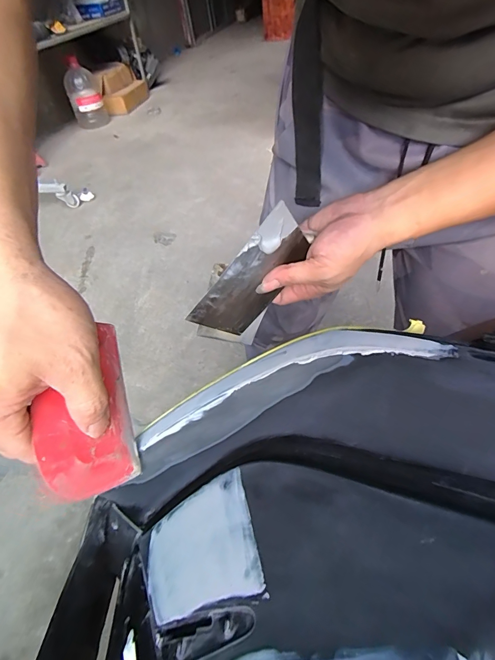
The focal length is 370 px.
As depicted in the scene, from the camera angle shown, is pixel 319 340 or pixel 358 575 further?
pixel 319 340

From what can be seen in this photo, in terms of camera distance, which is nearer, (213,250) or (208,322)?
(208,322)

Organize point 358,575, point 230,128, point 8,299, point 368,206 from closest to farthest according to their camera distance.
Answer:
1. point 358,575
2. point 8,299
3. point 368,206
4. point 230,128

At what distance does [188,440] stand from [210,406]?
0.034 meters

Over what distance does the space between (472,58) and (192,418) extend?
347 millimetres

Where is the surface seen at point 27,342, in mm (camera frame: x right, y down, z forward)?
(-111, 6, 189)

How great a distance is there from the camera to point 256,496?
19.5 centimetres

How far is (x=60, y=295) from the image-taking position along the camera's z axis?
202mm

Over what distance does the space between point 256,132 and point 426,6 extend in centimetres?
242.9

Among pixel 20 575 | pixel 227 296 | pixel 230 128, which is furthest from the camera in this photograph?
pixel 230 128

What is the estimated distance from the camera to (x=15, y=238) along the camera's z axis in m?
0.198

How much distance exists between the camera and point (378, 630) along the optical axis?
13.0 centimetres

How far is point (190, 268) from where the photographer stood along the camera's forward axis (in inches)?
57.59

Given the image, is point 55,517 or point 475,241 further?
point 55,517

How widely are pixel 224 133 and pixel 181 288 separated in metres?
1.596

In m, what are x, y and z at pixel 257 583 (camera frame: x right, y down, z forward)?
(0.005, 0.115, 0.170)

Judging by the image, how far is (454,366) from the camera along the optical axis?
0.515 feet

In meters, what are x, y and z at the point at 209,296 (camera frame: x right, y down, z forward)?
(-0.037, -0.032, 0.359)

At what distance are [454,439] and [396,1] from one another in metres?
0.280

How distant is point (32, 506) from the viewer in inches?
35.20

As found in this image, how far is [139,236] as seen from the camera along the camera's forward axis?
1656mm

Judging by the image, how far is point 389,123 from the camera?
38.5 centimetres

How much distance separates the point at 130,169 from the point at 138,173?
72 millimetres
